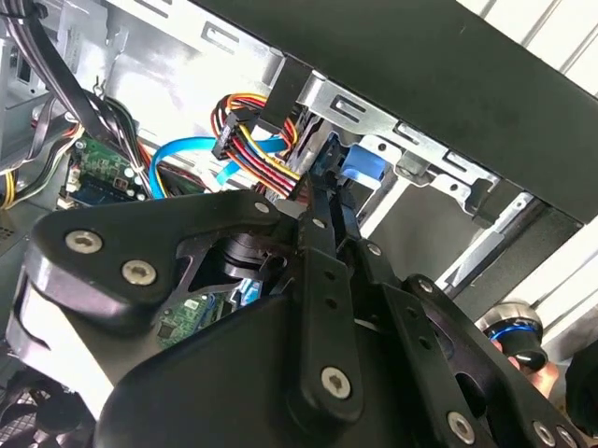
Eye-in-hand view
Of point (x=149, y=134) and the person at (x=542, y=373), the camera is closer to point (x=149, y=134).
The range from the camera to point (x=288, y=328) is 3.1 in.
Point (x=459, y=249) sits 6.6 in from the camera.
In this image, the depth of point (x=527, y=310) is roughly 15.7 in.
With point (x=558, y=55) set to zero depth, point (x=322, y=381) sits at -8.4 in.
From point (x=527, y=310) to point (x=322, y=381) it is 16.7 in.
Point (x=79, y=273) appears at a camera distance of 2.5 in.
